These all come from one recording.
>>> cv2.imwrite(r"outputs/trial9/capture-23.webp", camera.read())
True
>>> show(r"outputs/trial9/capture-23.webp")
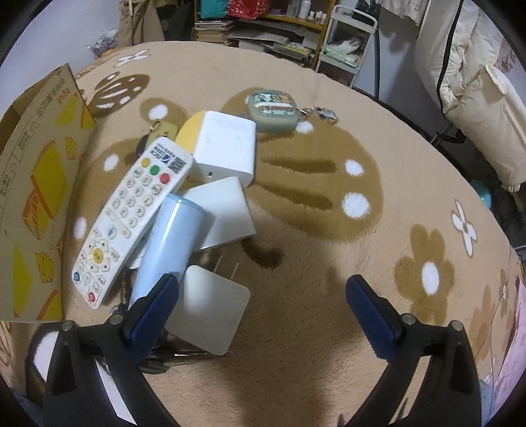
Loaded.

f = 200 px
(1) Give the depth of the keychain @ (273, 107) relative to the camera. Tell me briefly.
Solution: 7.4 inches.
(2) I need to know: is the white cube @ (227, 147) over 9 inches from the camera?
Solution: no
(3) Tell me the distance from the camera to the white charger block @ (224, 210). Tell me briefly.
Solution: Roughly 5.8 inches from the viewpoint.
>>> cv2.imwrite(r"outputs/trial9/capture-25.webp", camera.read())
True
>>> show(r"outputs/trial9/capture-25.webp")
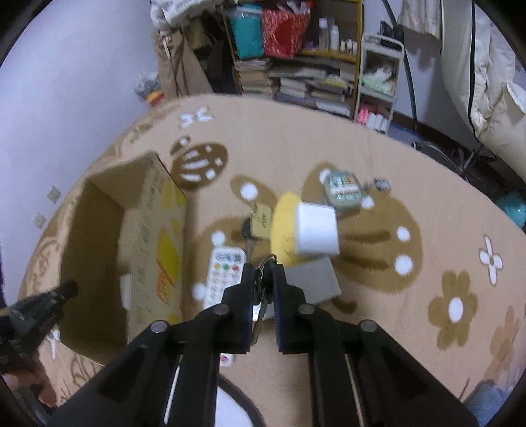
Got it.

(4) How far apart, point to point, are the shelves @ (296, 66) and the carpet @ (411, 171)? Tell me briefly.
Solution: 37.1 inches or so.
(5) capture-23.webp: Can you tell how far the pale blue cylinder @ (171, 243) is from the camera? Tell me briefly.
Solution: 4.4 inches, roughly.
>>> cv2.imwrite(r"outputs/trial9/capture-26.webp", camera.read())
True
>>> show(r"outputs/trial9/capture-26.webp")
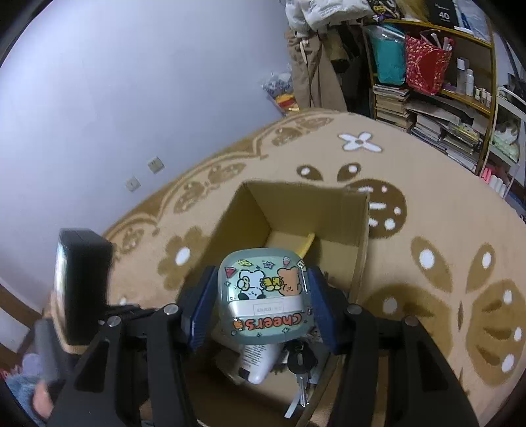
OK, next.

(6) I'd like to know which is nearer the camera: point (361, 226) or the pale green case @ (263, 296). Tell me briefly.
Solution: The pale green case @ (263, 296) is closest.
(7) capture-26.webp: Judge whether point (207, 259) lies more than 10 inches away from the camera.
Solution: no
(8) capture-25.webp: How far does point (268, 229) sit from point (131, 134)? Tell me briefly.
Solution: Roughly 21.4 inches.
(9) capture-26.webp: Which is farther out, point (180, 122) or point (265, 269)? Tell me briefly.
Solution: Point (180, 122) sits farther back.
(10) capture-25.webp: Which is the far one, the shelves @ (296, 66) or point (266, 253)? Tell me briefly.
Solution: The shelves @ (296, 66), I'd say.
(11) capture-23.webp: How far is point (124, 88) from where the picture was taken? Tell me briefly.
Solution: That's 8.4 inches.
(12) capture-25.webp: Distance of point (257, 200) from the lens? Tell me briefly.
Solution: Its depth is about 11.6 inches.
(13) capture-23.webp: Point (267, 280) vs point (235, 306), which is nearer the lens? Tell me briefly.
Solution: It looks like point (235, 306) is nearer.
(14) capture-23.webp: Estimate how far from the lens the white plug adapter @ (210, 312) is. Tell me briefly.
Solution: About 4.5 inches.
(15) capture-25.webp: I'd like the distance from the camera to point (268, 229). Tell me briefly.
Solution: About 10.6 inches from the camera.
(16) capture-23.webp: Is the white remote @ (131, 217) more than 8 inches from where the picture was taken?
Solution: no
